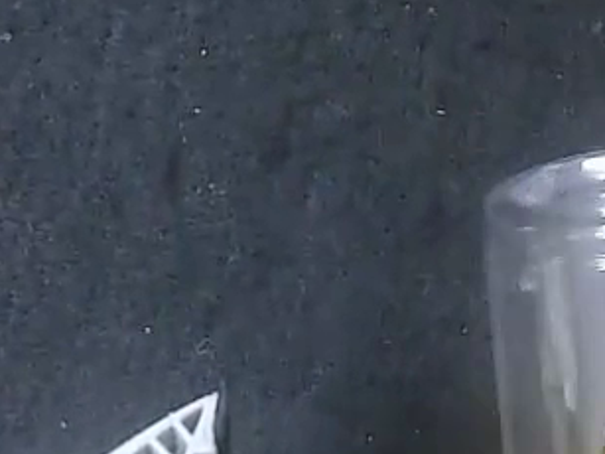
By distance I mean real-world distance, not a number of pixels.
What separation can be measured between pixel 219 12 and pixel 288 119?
0.093ft

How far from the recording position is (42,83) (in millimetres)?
191

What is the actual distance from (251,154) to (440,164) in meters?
0.039

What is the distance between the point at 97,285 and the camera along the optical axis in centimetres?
17.8

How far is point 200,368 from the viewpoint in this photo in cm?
17.3

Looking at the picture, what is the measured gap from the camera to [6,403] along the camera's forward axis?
0.565 feet

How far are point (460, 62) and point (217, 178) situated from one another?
0.186 feet

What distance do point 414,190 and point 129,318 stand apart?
2.47 inches

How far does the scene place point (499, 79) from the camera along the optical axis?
0.190 m

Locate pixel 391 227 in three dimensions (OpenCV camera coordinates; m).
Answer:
(0.018, 0.000, 0.181)

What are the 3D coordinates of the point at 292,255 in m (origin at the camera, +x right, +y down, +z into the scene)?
(-0.002, 0.006, 0.180)

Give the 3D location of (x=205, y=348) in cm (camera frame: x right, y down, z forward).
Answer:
(-1.9, 2.4, 17.4)

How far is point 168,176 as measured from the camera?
18.5cm

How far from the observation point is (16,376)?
0.570 ft

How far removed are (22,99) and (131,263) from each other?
43 millimetres

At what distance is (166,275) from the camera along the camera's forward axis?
0.179 metres

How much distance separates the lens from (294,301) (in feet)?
0.580

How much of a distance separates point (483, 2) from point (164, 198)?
3.13 inches
